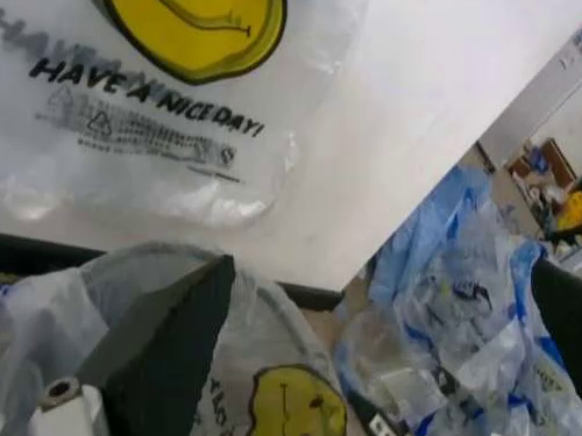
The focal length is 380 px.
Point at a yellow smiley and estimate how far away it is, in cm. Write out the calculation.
Location: (205, 35)
Opposite edges: (127, 36), (281, 36)
Size in the image = 281 - 127 = 154 px
Physical size ≈ 13.2 cm
Distance from the camera = focal length × physical size / size in the image = 380 × 13.2 / 154 = 32.6 cm
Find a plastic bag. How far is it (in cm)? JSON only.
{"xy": [163, 101], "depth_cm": 34.1}
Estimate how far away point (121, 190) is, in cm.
37.1
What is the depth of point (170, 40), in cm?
31.0
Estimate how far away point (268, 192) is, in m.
0.47
